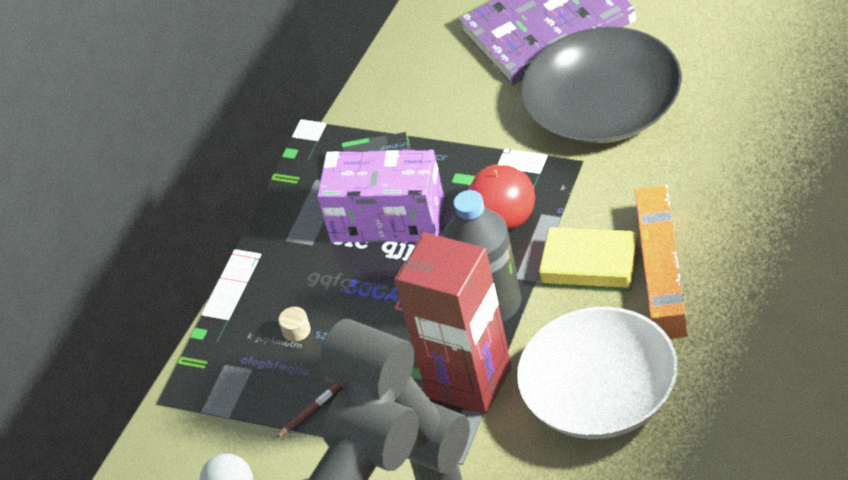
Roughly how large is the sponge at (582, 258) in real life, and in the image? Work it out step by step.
Real size ≈ 10.6 cm
Endpoints: (542, 256), (636, 261)
Apparent size = √((636 − 542)² + (261 − 256)²) = 94 px
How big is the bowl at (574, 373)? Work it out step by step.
Real size ≈ 16.8 cm
Endpoints: (518, 373), (676, 373)
Apparent size = 676 − 518 = 158 px
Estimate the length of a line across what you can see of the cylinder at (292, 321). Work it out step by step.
Real size ≈ 3.8 cm
Endpoints: (288, 308), (299, 340)
Apparent size = √((299 − 288)² + (340 − 308)²) = 34 px
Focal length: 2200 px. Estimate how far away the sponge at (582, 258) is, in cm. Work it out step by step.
Depth = focal length × real size ÷ apparent size = 2200 × 10.6 ÷ 94 = 248.1 cm
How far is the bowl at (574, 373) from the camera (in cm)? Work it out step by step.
Depth = focal length × real size ÷ apparent size = 2200 × 16.8 ÷ 158 = 233.9 cm
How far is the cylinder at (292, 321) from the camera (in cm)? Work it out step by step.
Depth = focal length × real size ÷ apparent size = 2200 × 3.8 ÷ 34 = 245.9 cm
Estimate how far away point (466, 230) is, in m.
2.362
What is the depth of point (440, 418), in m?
2.132
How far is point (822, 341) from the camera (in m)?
2.368
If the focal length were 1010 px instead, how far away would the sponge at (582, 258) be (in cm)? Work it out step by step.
Depth = focal length × real size ÷ apparent size = 1010 × 10.6 ÷ 94 = 113.9 cm
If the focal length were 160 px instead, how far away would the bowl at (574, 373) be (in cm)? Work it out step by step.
Depth = focal length × real size ÷ apparent size = 160 × 16.8 ÷ 158 = 17.0 cm
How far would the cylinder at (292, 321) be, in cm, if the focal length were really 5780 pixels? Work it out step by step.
Depth = focal length × real size ÷ apparent size = 5780 × 3.8 ÷ 34 = 646.0 cm
